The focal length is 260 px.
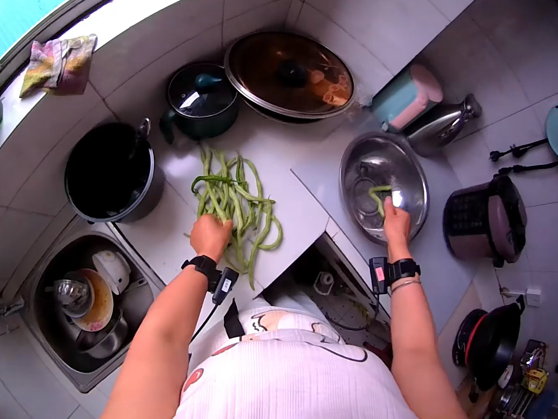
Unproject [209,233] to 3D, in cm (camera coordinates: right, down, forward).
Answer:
(-13.8, 4.7, 49.3)

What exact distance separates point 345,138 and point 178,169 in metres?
1.026

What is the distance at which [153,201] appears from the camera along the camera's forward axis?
0.584 metres

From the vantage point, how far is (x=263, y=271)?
0.633m

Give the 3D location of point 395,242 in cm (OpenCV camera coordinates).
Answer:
(22.8, 6.0, 45.9)

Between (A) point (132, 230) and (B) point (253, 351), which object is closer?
(B) point (253, 351)

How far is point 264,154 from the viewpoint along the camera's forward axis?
25.93 inches

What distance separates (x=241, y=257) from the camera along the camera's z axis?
0.588m

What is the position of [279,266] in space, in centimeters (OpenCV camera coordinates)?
(0.1, 14.5, 64.9)

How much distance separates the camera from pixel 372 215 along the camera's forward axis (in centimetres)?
69.7

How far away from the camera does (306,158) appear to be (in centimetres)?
72.3

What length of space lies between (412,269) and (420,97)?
1.421ft

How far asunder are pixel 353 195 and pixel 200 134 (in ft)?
1.456

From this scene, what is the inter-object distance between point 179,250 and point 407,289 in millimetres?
520

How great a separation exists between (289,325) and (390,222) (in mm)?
278

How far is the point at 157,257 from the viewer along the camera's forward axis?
578 mm

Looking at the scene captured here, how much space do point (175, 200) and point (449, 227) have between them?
0.838m

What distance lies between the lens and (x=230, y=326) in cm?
42.6

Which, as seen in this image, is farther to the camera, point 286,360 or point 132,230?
point 132,230

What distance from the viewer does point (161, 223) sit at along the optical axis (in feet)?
1.956
